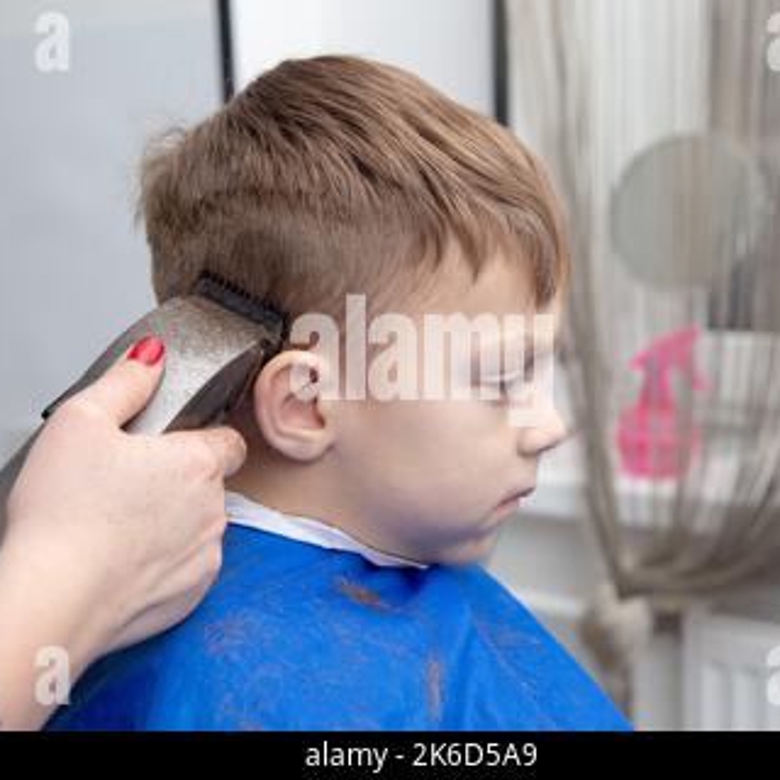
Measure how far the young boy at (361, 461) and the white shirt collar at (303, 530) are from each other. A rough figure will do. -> 4 centimeters
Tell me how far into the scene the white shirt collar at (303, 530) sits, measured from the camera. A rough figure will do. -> 86 centimeters
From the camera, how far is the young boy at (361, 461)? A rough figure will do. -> 85 centimeters
